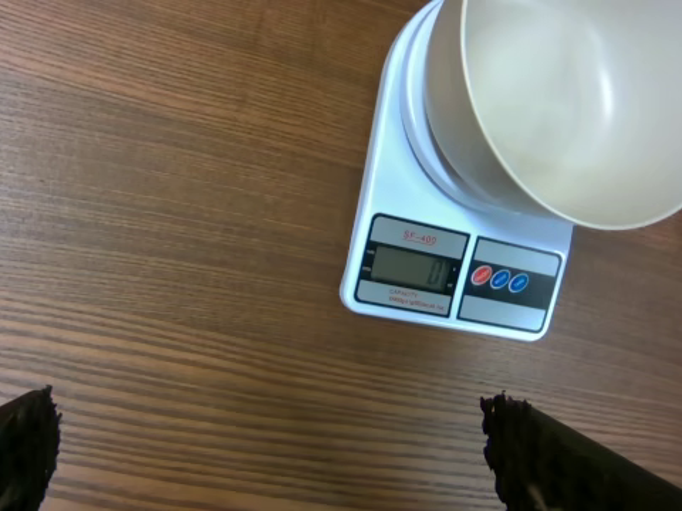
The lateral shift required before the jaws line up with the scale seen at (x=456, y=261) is 0.110 m right.
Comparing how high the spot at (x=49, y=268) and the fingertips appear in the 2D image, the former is higher.
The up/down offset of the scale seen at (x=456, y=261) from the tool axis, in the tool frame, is 0.059 m down.
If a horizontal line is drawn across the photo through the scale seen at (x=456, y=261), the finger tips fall below it.
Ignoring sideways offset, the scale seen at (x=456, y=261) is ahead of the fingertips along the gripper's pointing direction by 0.190 m.
